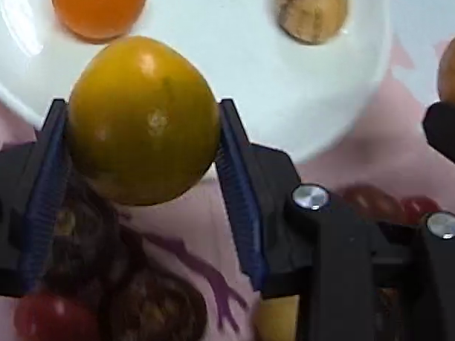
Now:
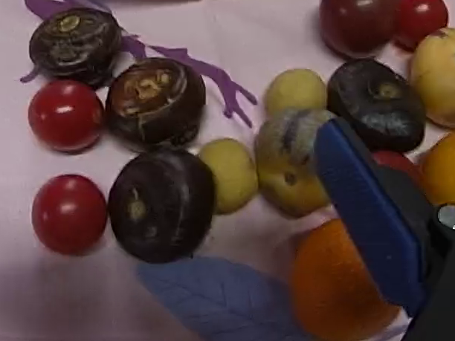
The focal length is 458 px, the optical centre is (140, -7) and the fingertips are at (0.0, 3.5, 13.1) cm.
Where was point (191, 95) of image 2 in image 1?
[196, 333]
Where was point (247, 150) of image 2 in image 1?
out of view
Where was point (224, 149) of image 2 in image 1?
out of view
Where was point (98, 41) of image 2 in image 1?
[97, 246]
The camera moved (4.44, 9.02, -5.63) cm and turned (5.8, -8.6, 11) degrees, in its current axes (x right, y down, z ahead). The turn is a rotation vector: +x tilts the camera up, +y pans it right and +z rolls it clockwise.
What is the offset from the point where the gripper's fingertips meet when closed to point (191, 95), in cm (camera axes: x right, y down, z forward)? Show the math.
In image 1: (196, 333)
Lens distortion: too large to triangulate
Depth ≈ 17.2 cm
Right of the camera = (x − centre x) × depth / focal length = (191 − 140) × 17.2 / 458 = 1.9 cm
Down from the camera = (y − centre y) × depth / focal length = (95 − (-7)) × 17.2 / 458 = 3.8 cm
Offset = (right, down, depth) − fingertips = (1.9, 3.8, 17.2) − (0.0, 3.5, 13.1) = (1.9, 0.3, 4.1) cm
Between the fingers? no
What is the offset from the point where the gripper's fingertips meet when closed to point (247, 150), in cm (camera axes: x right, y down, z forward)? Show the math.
In image 1: out of view, so can't triangulate
Depth ≈ 16.1 cm
Right of the camera ≈ 4.0 cm
Down from the camera ≈ 5.9 cm
Offset = (right, down, depth) − fingertips = (4.0, 5.9, 16.1) − (0.0, 3.5, 13.1) = (4.0, 2.4, 3.0) cm
Between the fingers? no
